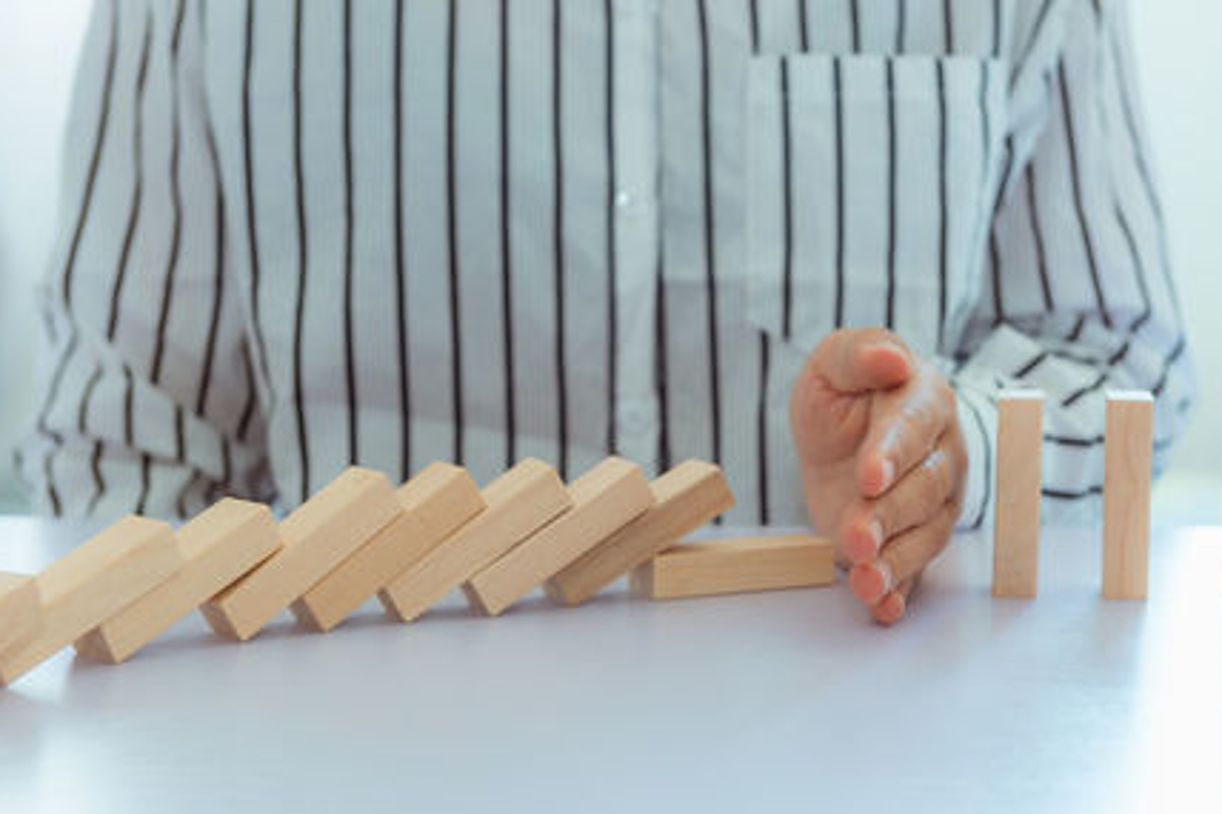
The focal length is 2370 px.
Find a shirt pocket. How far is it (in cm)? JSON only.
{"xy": [869, 192], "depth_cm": 112.6}
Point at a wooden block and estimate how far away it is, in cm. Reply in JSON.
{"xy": [89, 589], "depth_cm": 69.8}
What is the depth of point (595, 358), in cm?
111.0
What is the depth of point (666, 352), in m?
1.120
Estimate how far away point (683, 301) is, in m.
1.114
